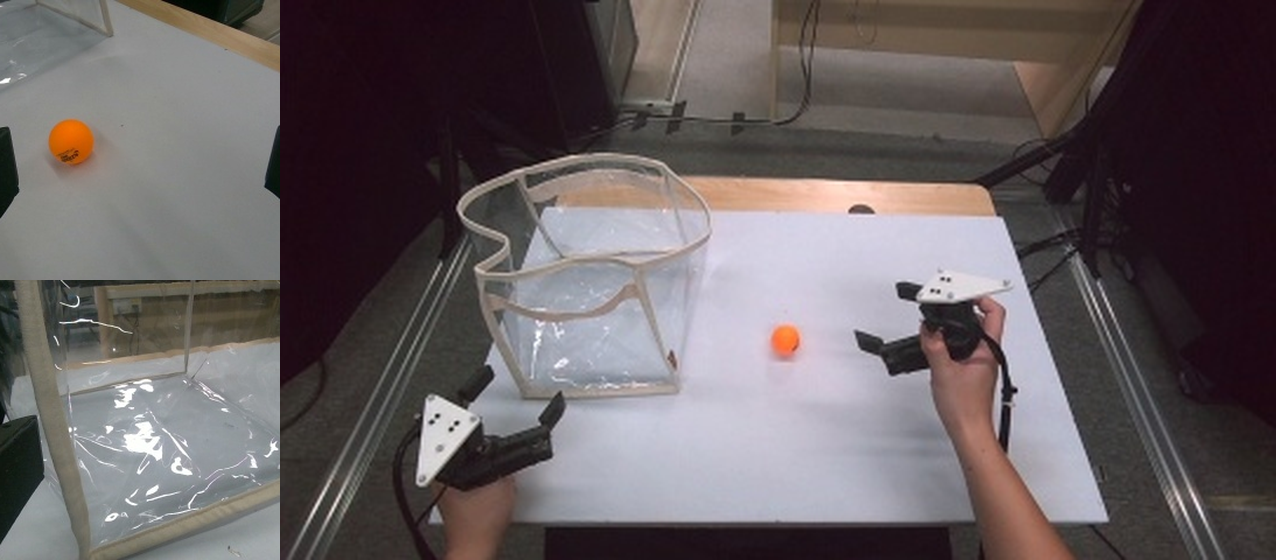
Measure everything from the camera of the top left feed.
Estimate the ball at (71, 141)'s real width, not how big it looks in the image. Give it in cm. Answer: 3.8
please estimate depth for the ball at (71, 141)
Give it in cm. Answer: 21.2
